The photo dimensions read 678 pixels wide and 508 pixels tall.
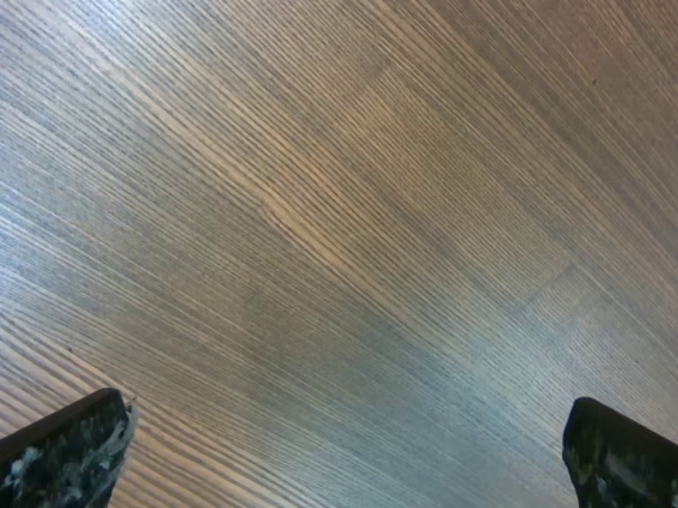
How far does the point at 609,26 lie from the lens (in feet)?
0.785

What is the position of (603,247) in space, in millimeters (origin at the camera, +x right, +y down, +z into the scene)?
(165, -4, 279)

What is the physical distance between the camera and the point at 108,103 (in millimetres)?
214

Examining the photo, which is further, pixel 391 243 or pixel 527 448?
pixel 527 448

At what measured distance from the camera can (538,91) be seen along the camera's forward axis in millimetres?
244

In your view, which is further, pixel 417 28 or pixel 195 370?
pixel 195 370

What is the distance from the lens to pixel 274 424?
0.279m

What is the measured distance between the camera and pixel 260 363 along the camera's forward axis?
0.869 ft

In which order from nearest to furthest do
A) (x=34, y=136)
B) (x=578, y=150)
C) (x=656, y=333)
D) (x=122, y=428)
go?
(x=122, y=428)
(x=34, y=136)
(x=578, y=150)
(x=656, y=333)

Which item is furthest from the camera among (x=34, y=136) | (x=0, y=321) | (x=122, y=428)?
(x=0, y=321)

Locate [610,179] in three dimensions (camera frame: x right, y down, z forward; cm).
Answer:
(16.2, -4.4, 26.6)

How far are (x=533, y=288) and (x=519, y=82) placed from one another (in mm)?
122

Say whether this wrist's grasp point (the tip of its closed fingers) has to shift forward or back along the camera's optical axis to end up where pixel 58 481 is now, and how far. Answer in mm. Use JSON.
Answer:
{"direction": "back", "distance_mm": 19}

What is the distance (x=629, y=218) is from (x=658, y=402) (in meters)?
0.151

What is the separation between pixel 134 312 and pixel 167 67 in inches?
4.91

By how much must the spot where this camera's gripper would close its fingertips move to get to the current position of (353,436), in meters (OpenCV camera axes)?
(0.007, 0.082, 0.195)

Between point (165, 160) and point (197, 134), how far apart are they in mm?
20

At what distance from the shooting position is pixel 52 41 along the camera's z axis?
20.3cm

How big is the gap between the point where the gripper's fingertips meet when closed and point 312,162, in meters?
0.164

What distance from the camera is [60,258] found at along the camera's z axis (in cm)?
23.1

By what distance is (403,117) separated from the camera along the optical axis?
237 millimetres

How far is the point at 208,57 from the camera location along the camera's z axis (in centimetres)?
21.5

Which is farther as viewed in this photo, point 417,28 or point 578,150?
point 578,150

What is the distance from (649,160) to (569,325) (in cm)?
11.2

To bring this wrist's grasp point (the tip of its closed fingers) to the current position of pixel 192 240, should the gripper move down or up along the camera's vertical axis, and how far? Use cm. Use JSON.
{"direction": "up", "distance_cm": 4.1}

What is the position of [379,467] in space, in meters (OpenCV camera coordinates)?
(0.027, 0.142, 0.301)

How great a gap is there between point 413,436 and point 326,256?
0.139 meters
